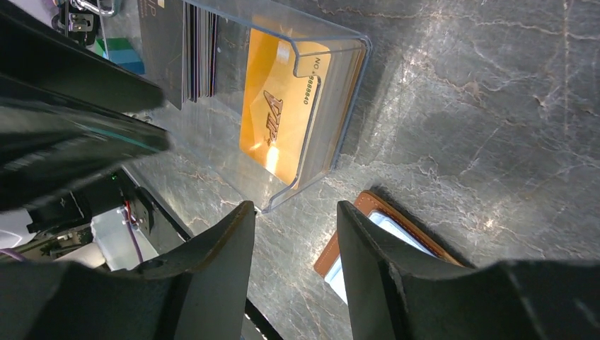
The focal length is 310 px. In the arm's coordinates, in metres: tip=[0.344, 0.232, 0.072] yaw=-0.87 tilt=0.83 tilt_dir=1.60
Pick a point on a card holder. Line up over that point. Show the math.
Card holder: at (369, 203)
Going straight down, the gripper lands at: (361, 167)
Error right in the picture ≈ 0.012 m
Error up in the picture ≈ -0.019 m
Picture right, in the arm's axes = (cos(yaw), sin(yaw)) = (cos(-0.87), sin(-0.87)) = (0.645, -0.764)
Picture up, in the arm's axes = (-sin(yaw), cos(yaw)) = (0.764, 0.645)
Move = error right × picture right + error up × picture up = 0.012 × (0.645, -0.764) + (-0.019) × (0.764, 0.645) = (-0.007, -0.021) m
New position = tip + move = (0.344, 0.232) + (-0.007, -0.021) = (0.337, 0.211) m
Distance to move = √((-0.007)² + (-0.021)²) = 0.022 m
Lined up to begin with (within 0.02 m)? 0.022 ≥ 0.02, so no
